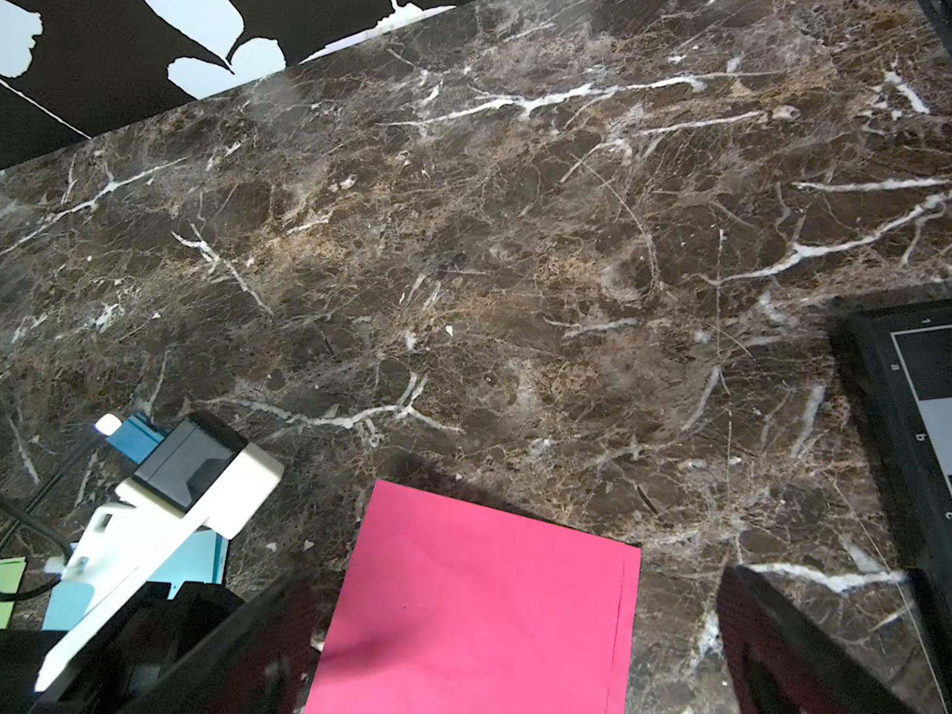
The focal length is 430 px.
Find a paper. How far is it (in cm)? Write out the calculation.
Position in the image: (484, 615)
Endpoints: (340, 596), (628, 669)
Size in the image = sqrt((628 - 340)^2 + (669 - 596)^2) = 297 px
Real size ≈ 15.6 cm
Distance from the camera = focal length * real size / size in the image = 430 * 15.6 / 297 = 22.6 cm
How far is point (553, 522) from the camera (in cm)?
25.6
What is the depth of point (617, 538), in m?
0.25
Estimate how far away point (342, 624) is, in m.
0.23
